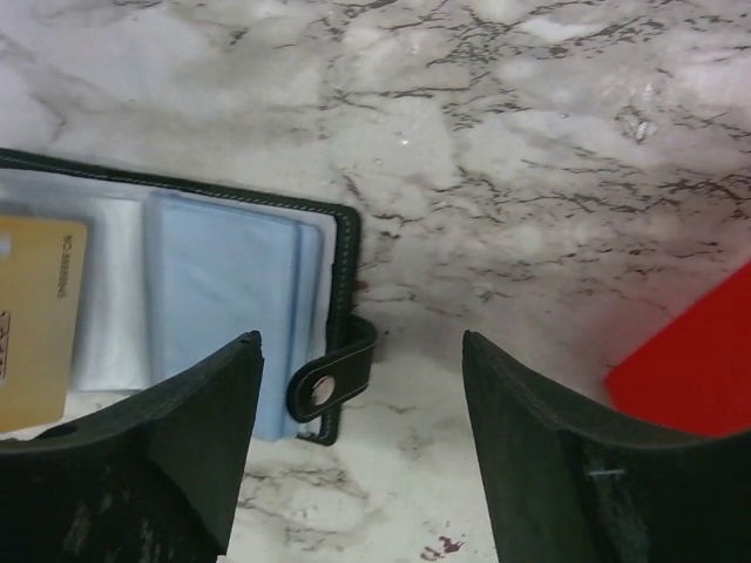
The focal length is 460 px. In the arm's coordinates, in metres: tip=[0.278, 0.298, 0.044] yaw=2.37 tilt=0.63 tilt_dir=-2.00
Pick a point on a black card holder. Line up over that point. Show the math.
Black card holder: pixel (343, 370)
Spot straight below the gripper: (382, 315)
Offset right in the image ≈ -0.006 m
Offset up in the image ≈ -0.010 m
Image right, in the arm's axes = (cos(yaw), sin(yaw)) = (cos(2.37), sin(2.37)) = (-0.717, 0.697)
Image up, in the arm's axes = (-sin(yaw), cos(yaw)) = (-0.697, -0.717)
Move = offset right * image right + offset up * image up = -0.006 * (-0.717, 0.697) + (-0.010) * (-0.697, -0.717) = (0.011, 0.003) m
Goal = tip + move = (0.278, 0.298) + (0.011, 0.003) = (0.289, 0.301) m
Distance to move = sqrt(0.011^2 + 0.003^2) = 0.011 m
Lined up before the move (within 0.02 m)? 0.011 < 0.02, so yes
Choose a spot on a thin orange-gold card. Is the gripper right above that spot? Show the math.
Thin orange-gold card: pixel (40, 249)
Spot straight below the gripper: (382, 315)
Offset right in the image ≈ -0.116 m
Offset up in the image ≈ 0.030 m
Image right, in the arm's axes = (cos(yaw), sin(yaw)) = (cos(2.37), sin(2.37)) = (-0.717, 0.697)
Image up, in the arm's axes = (-sin(yaw), cos(yaw)) = (-0.697, -0.717)
Move = offset right * image right + offset up * image up = -0.116 * (-0.717, 0.697) + 0.030 * (-0.697, -0.717) = (0.062, -0.102) m
Goal = tip + move = (0.278, 0.298) + (0.062, -0.102) = (0.340, 0.196) m
Distance to move = sqrt(0.062^2 + (-0.102)^2) = 0.119 m
Lined up (within 0.02 m)? 0.119 >= 0.02, so no
